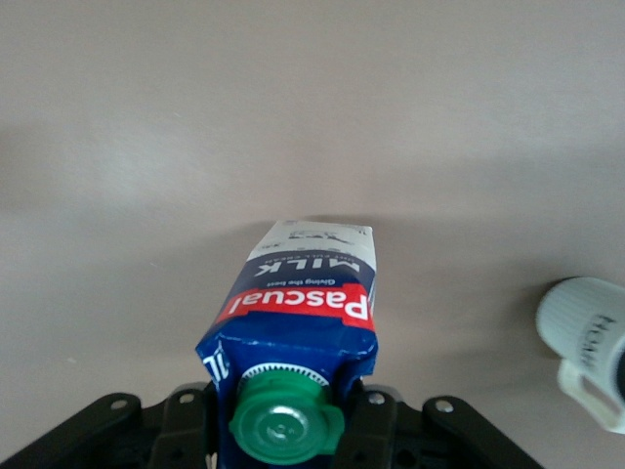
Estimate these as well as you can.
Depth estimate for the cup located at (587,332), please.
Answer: approximately 28.2 centimeters
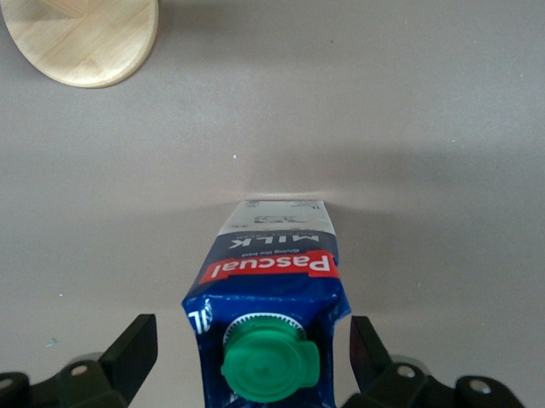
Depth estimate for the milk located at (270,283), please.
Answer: approximately 13.0 centimeters
